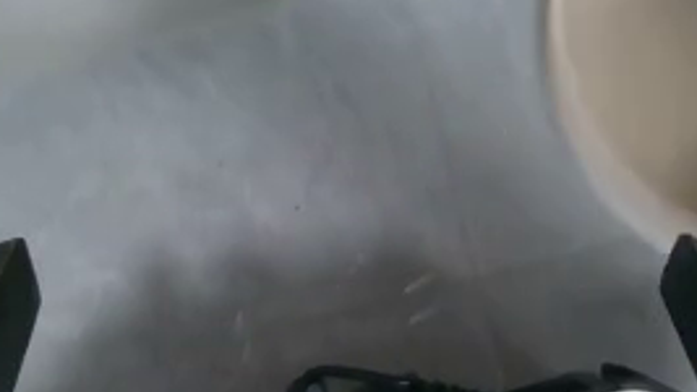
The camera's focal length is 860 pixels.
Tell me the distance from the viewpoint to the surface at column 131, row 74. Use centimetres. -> 64.5 centimetres.
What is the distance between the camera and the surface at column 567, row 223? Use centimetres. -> 69.2 centimetres.
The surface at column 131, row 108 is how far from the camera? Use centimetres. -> 64.5 centimetres.
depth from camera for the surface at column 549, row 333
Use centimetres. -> 69.1 centimetres.
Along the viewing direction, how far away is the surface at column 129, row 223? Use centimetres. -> 64.2 centimetres.
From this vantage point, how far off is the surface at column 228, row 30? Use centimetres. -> 65.7 centimetres.
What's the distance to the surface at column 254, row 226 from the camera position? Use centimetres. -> 65.6 centimetres.
